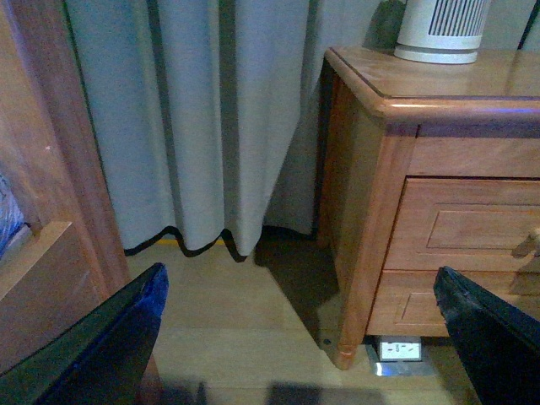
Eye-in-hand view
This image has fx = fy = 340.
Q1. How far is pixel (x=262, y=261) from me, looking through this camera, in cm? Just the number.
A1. 86.4

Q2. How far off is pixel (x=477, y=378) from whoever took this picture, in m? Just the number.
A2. 0.083

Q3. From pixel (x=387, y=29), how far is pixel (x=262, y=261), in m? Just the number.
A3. 0.585

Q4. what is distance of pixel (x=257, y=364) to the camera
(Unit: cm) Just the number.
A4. 63.2

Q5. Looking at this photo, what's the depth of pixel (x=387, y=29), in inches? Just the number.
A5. 25.8

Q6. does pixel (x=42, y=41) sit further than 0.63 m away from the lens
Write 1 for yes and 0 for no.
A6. 0

